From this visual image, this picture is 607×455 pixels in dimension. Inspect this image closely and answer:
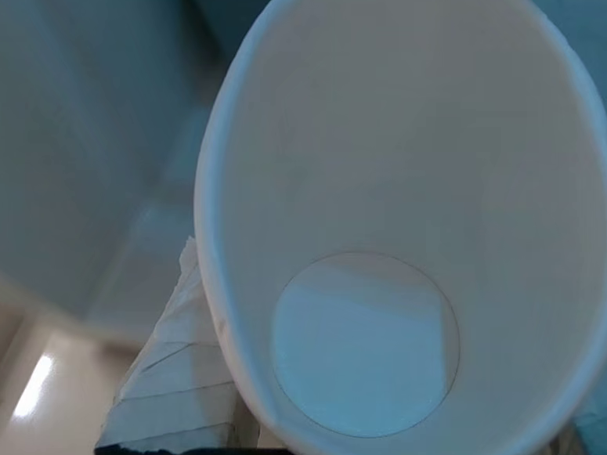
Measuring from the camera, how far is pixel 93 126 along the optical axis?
205 millimetres

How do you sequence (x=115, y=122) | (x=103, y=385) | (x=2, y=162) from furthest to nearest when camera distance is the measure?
(x=103, y=385)
(x=115, y=122)
(x=2, y=162)

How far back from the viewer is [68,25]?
0.181 metres

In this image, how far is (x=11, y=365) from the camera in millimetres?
280

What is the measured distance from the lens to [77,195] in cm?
20.6

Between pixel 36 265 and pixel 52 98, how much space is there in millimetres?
64

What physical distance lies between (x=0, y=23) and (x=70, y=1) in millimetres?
28

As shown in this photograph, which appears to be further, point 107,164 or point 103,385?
point 103,385

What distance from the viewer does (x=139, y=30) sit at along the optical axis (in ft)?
0.698

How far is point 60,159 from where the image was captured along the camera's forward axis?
194mm

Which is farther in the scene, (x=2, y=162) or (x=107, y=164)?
(x=107, y=164)

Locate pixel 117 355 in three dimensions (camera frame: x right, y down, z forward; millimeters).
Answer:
(-99, 69, 273)

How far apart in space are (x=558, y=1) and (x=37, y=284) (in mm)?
282

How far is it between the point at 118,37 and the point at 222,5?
0.140 ft

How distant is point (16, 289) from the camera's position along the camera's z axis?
7.67 inches

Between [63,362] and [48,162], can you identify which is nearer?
[48,162]

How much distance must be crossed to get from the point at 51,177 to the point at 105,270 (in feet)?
0.175

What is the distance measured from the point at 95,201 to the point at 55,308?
0.047 metres

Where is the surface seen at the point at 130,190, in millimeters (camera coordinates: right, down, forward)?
(-78, -17, 234)

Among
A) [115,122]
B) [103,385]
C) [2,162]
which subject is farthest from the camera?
[103,385]

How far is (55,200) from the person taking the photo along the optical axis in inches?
7.75

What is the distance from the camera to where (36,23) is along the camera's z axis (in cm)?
17.0

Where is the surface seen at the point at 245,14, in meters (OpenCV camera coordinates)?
(-0.024, -0.089, 0.213)
